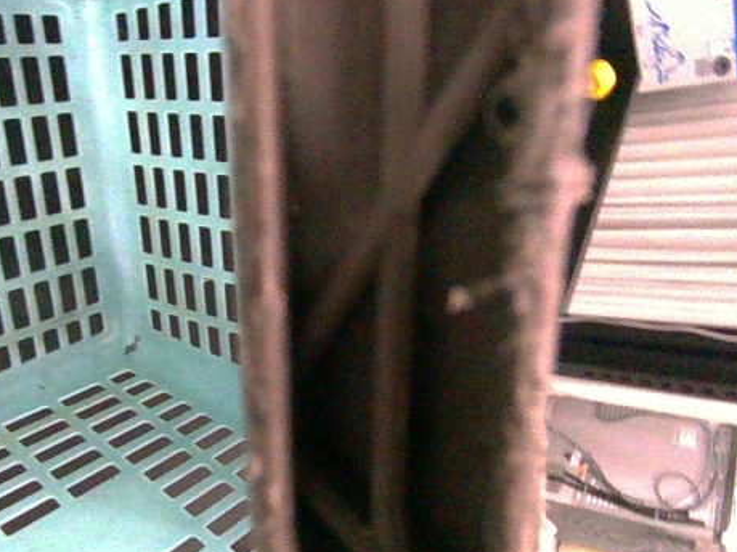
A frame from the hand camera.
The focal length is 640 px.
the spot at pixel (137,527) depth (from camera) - 25.0 centimetres
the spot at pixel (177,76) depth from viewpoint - 29.0 centimetres
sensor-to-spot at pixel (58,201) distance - 30.8 centimetres
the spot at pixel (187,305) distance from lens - 32.5 centimetres
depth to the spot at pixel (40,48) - 28.5 centimetres
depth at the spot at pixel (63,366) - 32.5 centimetres
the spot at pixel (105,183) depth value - 32.3 centimetres
